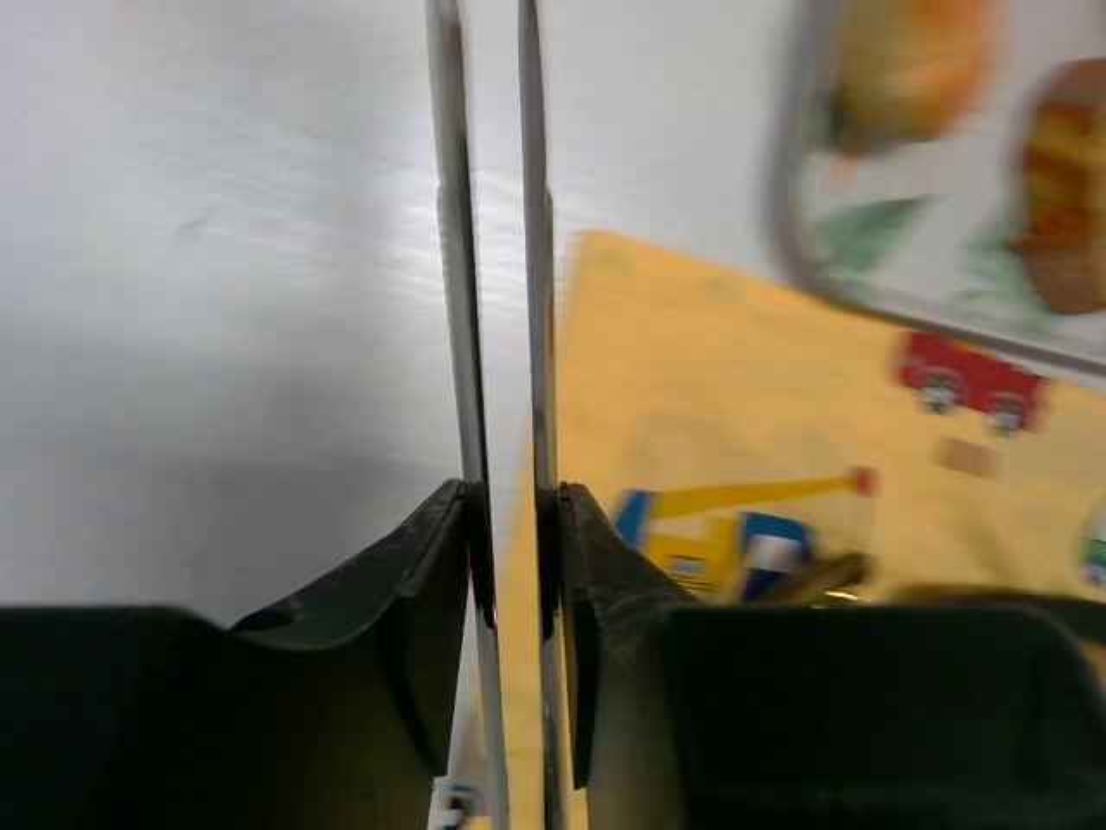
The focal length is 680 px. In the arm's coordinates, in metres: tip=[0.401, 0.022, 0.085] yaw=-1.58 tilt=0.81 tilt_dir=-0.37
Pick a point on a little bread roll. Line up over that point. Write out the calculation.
Little bread roll: pixel (916, 59)
Where the gripper would land: (446, 444)
Offset right in the picture ~ 0.163 m
Offset up in the picture ~ 0.130 m
Picture right, in the arm's axes = (cos(yaw), sin(yaw)) = (cos(-1.58), sin(-1.58)) = (-0.009, -1.000)
Picture up, in the arm's axes = (-sin(yaw), cos(yaw)) = (1.000, -0.009)
Move = offset right * picture right + offset up * picture up = 0.163 * (-0.009, -1.000) + 0.130 * (1.000, -0.009) = (0.129, -0.164) m
Goal = tip + move = (0.401, 0.022) + (0.129, -0.164) = (0.530, -0.142) m
Distance to move = sqrt(0.129**2 + (-0.164)**2) = 0.209 m
Already lined up (within 0.02 m)? 0.209 >= 0.02, so no
